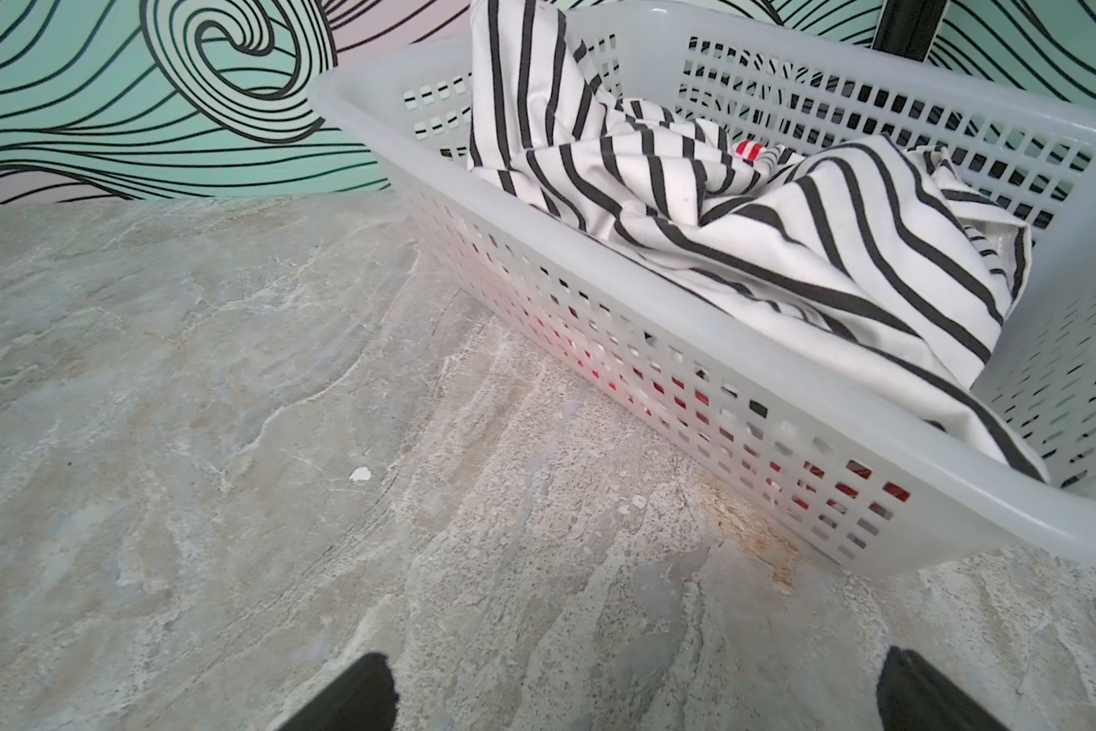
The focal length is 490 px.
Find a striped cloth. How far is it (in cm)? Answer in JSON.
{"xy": [845, 246], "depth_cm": 20.2}
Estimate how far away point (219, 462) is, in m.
0.214
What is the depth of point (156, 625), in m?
0.170
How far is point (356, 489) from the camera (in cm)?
21.0
